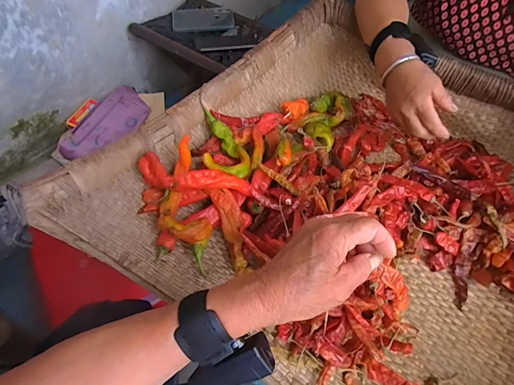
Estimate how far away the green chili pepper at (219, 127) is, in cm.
48.5
